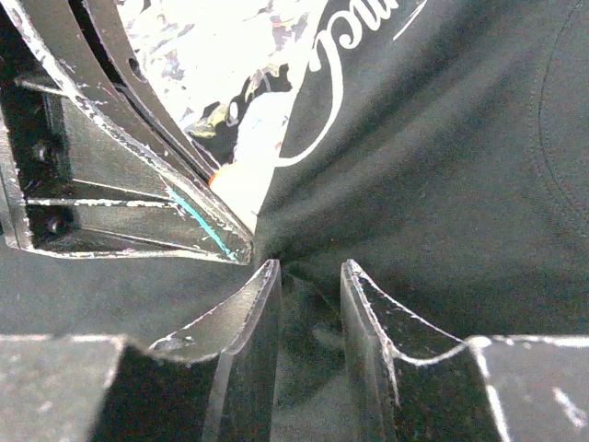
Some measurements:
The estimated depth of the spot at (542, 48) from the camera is 0.153 metres.
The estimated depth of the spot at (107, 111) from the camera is 0.124 metres.
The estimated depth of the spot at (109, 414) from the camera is 0.035 metres.
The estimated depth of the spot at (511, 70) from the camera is 0.154 metres.
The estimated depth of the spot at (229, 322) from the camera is 0.088 metres.
